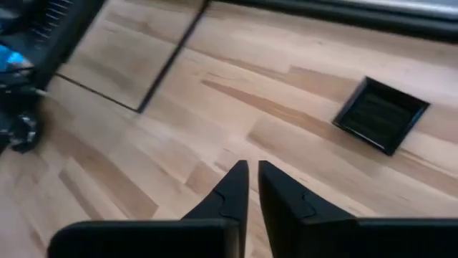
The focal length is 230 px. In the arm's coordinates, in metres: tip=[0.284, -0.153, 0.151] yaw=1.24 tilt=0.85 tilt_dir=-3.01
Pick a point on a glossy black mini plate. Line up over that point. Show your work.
Glossy black mini plate: pixel (381, 113)
Going straight down, the gripper lands at: (313, 198)
Gap right in the picture ≈ 0.077 m
Gap up in the picture ≈ 0.079 m
Picture right, in the arm's axes = (cos(yaw), sin(yaw)) = (cos(1.24), sin(1.24)) = (0.325, 0.946)
Picture up, in the arm's axes = (-sin(yaw), cos(yaw)) = (-0.946, 0.325)
Move = gap right * picture right + gap up * picture up = 0.077 * (0.325, 0.946) + 0.079 * (-0.946, 0.325) = (-0.050, 0.099) m
Goal = tip + move = (0.284, -0.153) + (-0.050, 0.099) = (0.234, -0.054) m
Length of the move = sqrt((-0.050)^2 + 0.099^2) = 0.111 m
Already lined up (within 0.02 m)? 0.111 >= 0.02, so no
